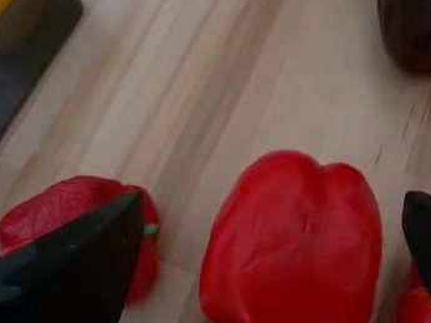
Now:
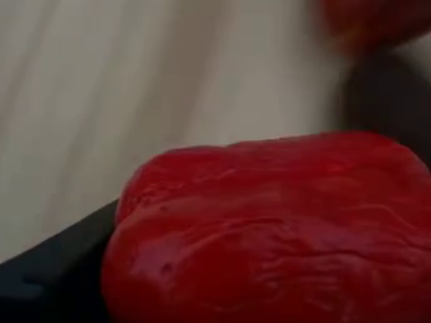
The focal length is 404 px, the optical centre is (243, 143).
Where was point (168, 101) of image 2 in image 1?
[246, 27]
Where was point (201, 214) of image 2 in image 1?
on the gripper
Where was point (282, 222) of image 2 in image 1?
on the gripper
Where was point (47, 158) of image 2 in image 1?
[162, 63]
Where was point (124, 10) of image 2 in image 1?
out of view
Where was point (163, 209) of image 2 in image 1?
on the gripper
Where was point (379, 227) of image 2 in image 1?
on the gripper
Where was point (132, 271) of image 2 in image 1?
on the gripper
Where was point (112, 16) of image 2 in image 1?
out of view
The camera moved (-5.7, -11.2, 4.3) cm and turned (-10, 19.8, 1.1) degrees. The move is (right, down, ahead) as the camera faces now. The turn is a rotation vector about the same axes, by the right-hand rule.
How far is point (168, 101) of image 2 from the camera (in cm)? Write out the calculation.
Same point in image 1: (246, 27)
Lens distortion: small
With the camera's turn undone = (246, 27) rotated by (10, -19.8, -1.1) degrees = (92, -64)
Shift in y = -64 - 101 = -165 px
Pixels from centre = -64 - 143 = -207 px
Depth = (focal length * move down - pixels from centre * move ahead) / shift = (404 * (-11.2) - (-207) * 4.3) / (-165) = (-4524.8 - (-890.1)) / (-165) = -3634.7 / (-165) = 22.0 cm
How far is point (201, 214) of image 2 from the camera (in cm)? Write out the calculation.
Same point in image 1: it moves with the camera, so can't triangulate
Estimated depth: about 6.3 cm
